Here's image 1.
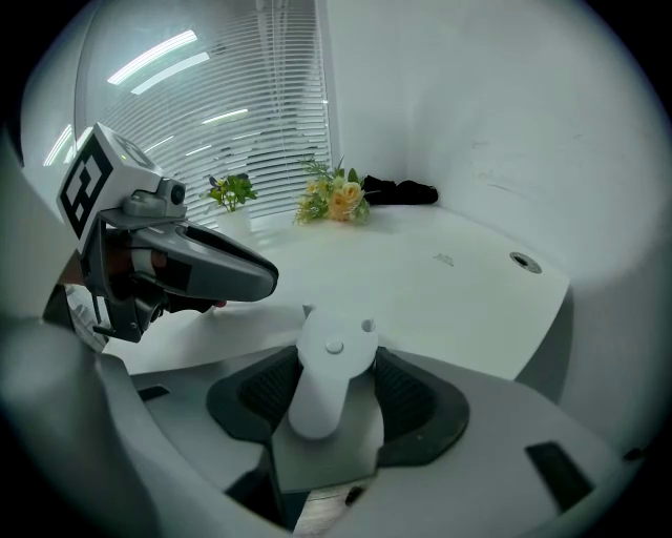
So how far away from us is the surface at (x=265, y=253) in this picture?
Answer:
approx. 26.2 cm
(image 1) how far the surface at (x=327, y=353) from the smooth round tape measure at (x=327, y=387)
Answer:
approx. 2.1 cm
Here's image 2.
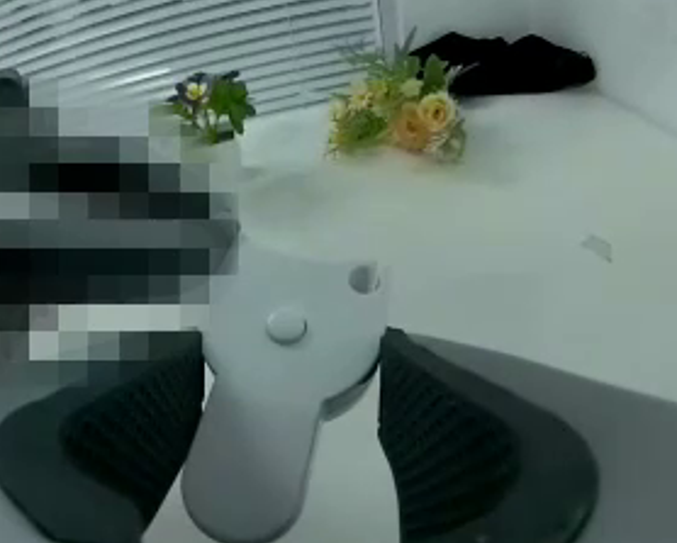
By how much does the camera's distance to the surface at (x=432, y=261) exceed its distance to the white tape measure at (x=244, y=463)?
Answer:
approx. 23.5 cm
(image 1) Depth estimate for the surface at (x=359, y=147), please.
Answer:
approx. 46.4 cm
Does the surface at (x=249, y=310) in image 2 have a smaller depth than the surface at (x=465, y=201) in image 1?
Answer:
yep
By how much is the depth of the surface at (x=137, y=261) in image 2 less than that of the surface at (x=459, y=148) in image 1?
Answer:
20.7 cm
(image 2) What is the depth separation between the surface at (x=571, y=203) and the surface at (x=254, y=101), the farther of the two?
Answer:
approx. 23.8 cm
